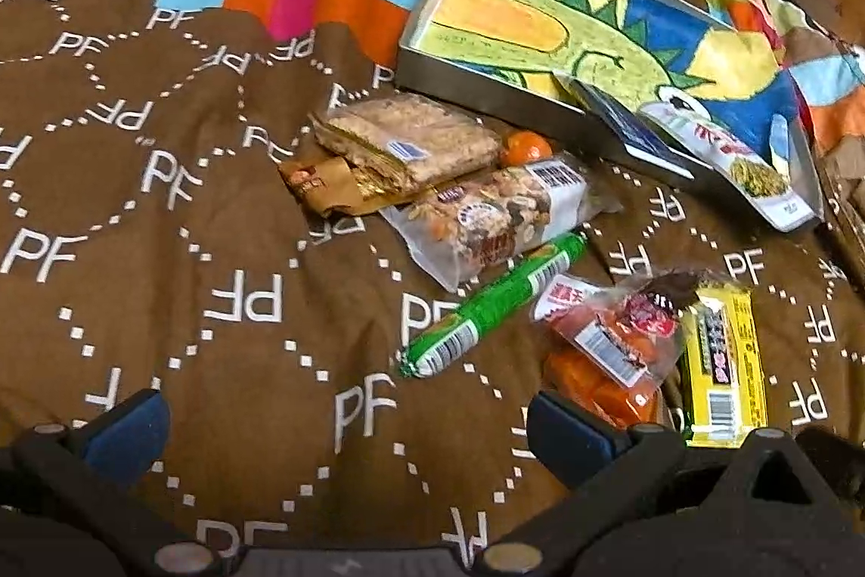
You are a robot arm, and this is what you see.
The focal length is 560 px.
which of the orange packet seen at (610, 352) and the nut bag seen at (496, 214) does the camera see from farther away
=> the nut bag
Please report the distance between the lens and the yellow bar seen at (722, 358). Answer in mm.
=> 246 mm
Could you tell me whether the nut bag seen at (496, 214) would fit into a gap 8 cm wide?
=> yes
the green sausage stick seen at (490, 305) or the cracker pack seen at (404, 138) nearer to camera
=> the green sausage stick
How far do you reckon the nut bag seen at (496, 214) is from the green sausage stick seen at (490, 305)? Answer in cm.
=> 4.7 cm
